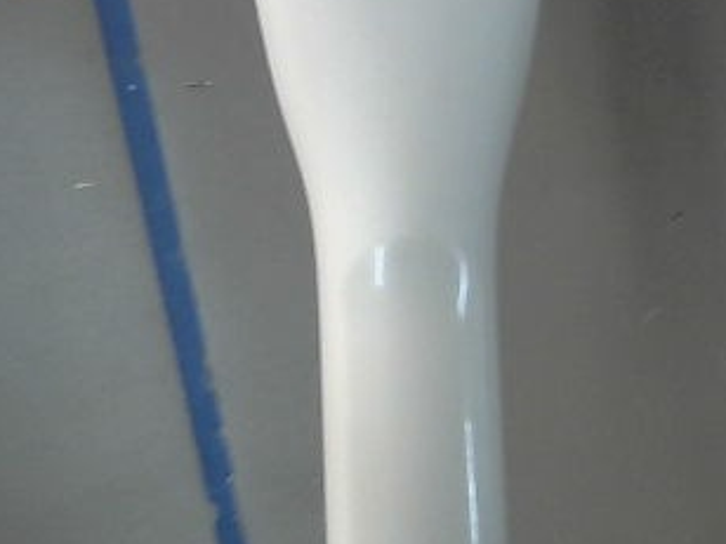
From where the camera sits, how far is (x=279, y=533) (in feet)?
1.159

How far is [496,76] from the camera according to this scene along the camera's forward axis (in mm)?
143

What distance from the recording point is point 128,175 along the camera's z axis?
1.046 feet

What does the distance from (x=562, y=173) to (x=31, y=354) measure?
16.9 cm

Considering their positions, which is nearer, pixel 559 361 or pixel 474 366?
pixel 474 366

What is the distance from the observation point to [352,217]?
0.141 meters

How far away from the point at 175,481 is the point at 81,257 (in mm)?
78

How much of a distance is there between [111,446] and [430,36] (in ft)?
0.780

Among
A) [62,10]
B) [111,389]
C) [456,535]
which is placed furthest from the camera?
[111,389]

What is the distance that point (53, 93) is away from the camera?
311 mm

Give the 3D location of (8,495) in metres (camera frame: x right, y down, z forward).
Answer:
(-0.113, 0.071, 0.346)

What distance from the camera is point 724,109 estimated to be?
0.320 m

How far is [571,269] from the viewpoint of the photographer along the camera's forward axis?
332 millimetres

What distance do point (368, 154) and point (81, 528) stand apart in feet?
0.817

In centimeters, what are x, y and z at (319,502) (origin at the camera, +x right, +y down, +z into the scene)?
(-1.4, 7.4, 35.1)

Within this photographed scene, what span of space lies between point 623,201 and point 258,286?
11.2 cm

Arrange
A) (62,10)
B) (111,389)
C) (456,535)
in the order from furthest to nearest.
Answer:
(111,389) → (62,10) → (456,535)

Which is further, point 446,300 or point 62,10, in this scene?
point 62,10

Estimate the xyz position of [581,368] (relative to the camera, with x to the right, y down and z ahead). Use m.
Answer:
(0.067, 0.030, 0.341)

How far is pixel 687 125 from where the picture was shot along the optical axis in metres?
0.321

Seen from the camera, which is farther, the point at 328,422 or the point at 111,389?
the point at 111,389

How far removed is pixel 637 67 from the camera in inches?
12.42

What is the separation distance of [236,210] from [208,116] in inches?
1.14
